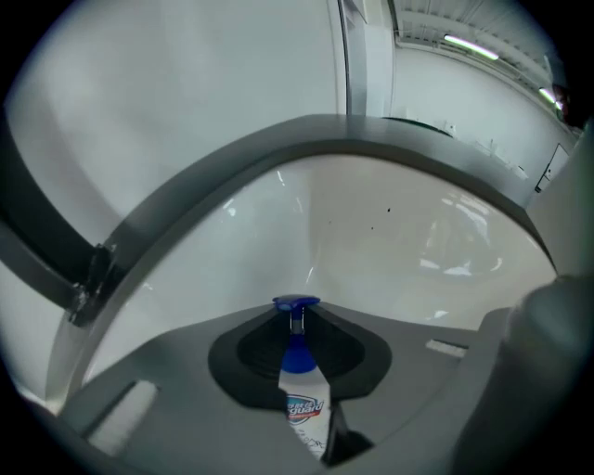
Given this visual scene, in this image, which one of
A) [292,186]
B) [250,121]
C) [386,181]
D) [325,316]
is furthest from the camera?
[250,121]

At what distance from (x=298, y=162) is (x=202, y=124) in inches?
5.03

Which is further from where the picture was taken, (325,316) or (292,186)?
(292,186)

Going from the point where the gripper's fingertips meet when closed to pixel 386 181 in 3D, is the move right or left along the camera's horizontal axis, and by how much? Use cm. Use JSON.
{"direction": "right", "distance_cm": 6.5}

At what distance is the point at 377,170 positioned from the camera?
102 mm

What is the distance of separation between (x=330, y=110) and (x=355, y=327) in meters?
0.500

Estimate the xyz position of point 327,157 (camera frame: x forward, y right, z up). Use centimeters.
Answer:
(11.8, 2.7, 7.4)

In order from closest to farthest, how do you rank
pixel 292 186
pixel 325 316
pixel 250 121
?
pixel 325 316 → pixel 292 186 → pixel 250 121

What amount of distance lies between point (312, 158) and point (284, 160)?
26 mm

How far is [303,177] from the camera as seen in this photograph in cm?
12.5

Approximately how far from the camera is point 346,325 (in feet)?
0.216

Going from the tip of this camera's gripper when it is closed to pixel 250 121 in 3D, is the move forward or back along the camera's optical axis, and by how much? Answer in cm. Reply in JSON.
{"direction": "forward", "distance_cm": 5.7}

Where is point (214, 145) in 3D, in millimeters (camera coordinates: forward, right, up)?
(144, -105, 117)

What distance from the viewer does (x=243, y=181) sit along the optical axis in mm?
99

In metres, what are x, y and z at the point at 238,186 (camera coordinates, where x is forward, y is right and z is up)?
(0.098, -0.044, 0.038)

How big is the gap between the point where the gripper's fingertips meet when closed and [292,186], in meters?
0.101

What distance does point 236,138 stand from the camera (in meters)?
0.164

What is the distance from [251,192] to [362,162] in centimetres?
9.7

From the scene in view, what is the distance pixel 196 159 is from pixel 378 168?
0.194 metres

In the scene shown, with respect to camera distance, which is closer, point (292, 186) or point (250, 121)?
point (292, 186)

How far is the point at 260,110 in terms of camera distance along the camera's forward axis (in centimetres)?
17.0

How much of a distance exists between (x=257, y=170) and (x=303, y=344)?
14.6 cm

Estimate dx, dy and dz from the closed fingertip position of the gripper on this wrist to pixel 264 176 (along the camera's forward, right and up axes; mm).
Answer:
(3, -37, 105)

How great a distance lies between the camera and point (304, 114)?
252 millimetres

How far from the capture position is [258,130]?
0.186 m

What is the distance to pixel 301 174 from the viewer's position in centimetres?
12.4
